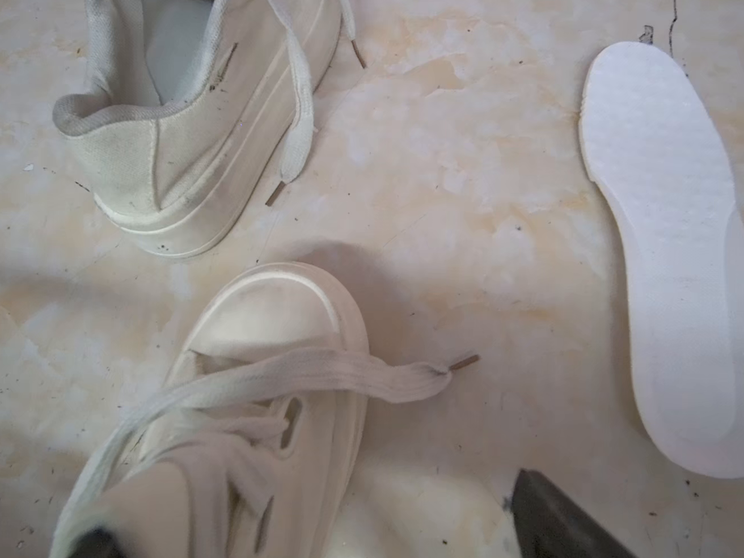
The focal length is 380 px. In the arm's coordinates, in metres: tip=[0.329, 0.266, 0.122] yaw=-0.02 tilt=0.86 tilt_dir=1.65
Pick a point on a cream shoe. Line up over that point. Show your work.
Cream shoe: at (210, 33)
Where the gripper would land: (365, 485)
Offset right in the picture ~ -0.066 m
Offset up in the picture ~ 0.181 m
Picture right, in the arm's axes = (cos(yaw), sin(yaw)) = (cos(-0.02), sin(-0.02)) = (1.000, -0.020)
Picture up, in the arm's axes = (-sin(yaw), cos(yaw)) = (0.020, 1.000)
Move = offset right * picture right + offset up * picture up = -0.066 * (1.000, -0.020) + 0.181 * (0.020, 1.000) = (-0.062, 0.182) m
Target = tip + move = (0.329, 0.266) + (-0.062, 0.182) = (0.267, 0.448) m
Distance to move = sqrt((-0.062)**2 + 0.182**2) = 0.192 m
Lined up already (within 0.02 m)? 0.192 >= 0.02, so no
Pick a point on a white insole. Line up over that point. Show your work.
White insole: at (656, 163)
Where the gripper would land: (365, 485)
Offset right in the picture ~ 0.177 m
Offset up in the picture ~ 0.167 m
Picture right, in the arm's axes = (cos(yaw), sin(yaw)) = (cos(-0.02), sin(-0.02)) = (1.000, -0.020)
Picture up, in the arm's axes = (-sin(yaw), cos(yaw)) = (0.020, 1.000)
Move = offset right * picture right + offset up * picture up = 0.177 * (1.000, -0.020) + 0.167 * (0.020, 1.000) = (0.180, 0.163) m
Target = tip + move = (0.329, 0.266) + (0.180, 0.163) = (0.509, 0.429) m
Distance to move = sqrt(0.180**2 + 0.163**2) = 0.243 m
Lined up already (within 0.02 m)? 0.243 >= 0.02, so no
